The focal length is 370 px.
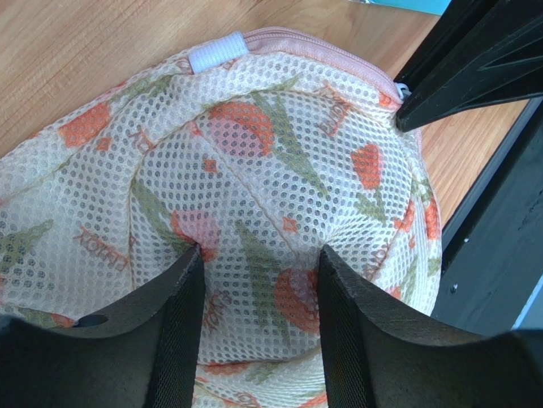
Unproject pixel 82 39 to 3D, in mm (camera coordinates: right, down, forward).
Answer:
(-75, -65, 143)

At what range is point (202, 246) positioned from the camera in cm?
13.5

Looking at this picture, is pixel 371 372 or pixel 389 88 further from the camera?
pixel 389 88

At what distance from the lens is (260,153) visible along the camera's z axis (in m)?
0.135

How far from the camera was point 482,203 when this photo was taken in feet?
0.964

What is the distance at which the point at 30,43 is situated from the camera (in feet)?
0.442

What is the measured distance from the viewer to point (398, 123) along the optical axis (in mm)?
159

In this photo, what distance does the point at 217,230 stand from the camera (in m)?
0.134

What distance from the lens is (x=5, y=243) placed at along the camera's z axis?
12.4cm

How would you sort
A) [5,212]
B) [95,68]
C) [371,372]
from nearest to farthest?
1. [371,372]
2. [5,212]
3. [95,68]

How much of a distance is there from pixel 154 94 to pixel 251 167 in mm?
46

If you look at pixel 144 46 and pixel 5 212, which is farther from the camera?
pixel 144 46

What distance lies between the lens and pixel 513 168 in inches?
11.97

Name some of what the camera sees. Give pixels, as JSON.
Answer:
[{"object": "mesh", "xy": [279, 170]}]

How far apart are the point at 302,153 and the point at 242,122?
0.99 inches

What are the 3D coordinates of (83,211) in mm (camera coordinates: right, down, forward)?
(-70, 3, 134)

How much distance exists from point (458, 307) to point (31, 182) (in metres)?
0.299
